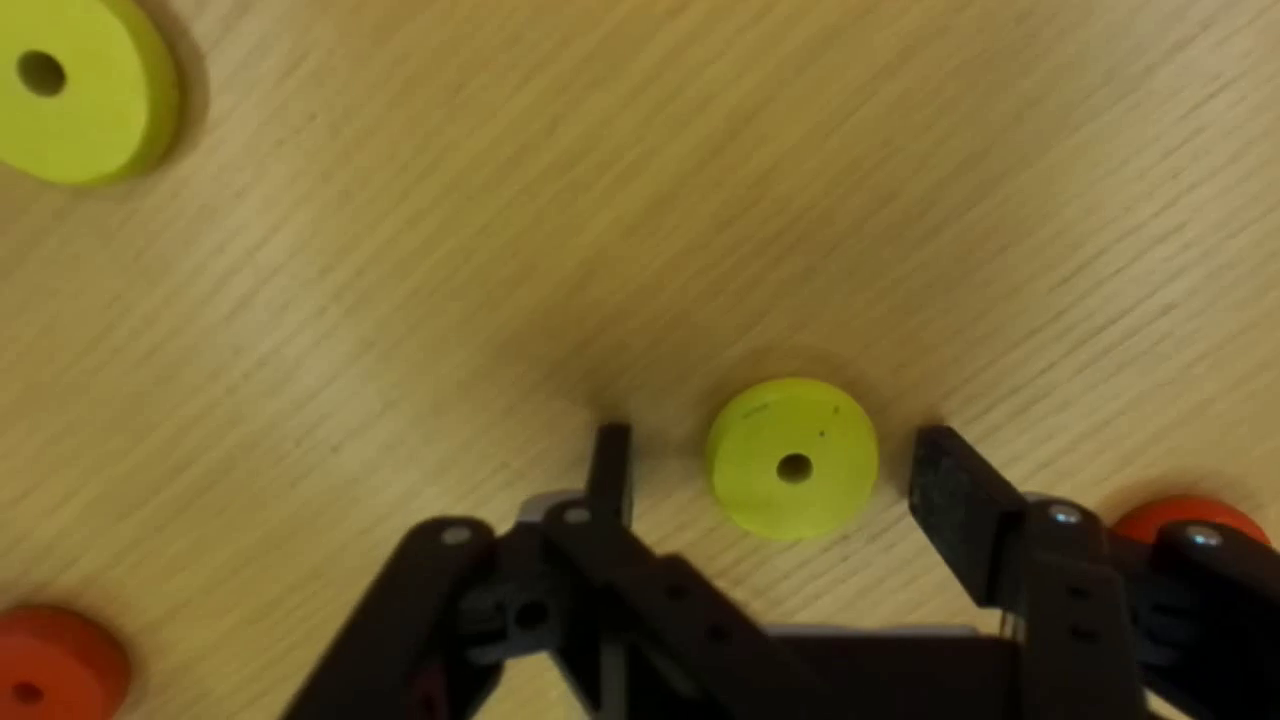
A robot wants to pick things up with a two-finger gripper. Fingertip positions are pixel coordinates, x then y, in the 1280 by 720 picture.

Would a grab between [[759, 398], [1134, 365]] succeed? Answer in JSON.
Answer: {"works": false, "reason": "finger_hits_object"}

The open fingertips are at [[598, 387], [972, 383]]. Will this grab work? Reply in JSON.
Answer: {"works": false, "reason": "slips"}

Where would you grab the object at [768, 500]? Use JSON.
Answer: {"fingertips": [[666, 496], [917, 400]]}

